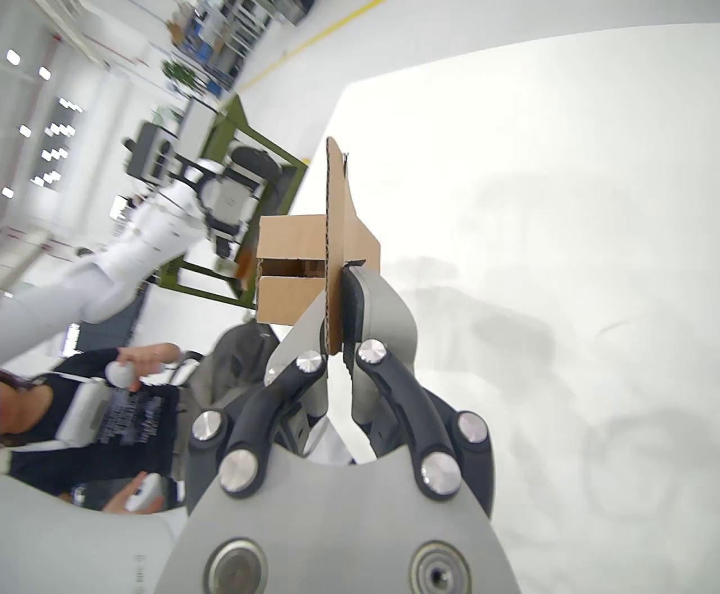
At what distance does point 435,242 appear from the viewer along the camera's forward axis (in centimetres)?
35.7

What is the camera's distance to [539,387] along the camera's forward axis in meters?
0.234

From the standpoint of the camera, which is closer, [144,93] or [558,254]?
[558,254]

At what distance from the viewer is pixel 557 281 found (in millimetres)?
242

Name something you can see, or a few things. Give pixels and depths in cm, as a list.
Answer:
- carton (336,270): 11.3 cm

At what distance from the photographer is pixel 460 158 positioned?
0.354m

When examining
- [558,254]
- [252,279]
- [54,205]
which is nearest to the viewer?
[558,254]

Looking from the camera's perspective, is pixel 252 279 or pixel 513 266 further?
pixel 252 279

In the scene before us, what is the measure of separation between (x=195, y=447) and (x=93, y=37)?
711.4 centimetres

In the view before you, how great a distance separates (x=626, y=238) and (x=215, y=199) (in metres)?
0.443

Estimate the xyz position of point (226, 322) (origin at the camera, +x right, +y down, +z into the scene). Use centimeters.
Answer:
(-109.9, 31.9, 249.0)

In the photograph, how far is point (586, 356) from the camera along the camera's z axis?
21.3 centimetres

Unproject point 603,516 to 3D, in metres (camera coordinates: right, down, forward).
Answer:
(0.200, 0.176, 0.177)

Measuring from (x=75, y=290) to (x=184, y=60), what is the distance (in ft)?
18.511

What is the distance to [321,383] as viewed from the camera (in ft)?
0.277

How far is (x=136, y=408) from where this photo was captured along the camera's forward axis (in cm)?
71.9

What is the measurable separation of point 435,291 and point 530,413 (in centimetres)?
16.5

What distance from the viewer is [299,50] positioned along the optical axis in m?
2.921
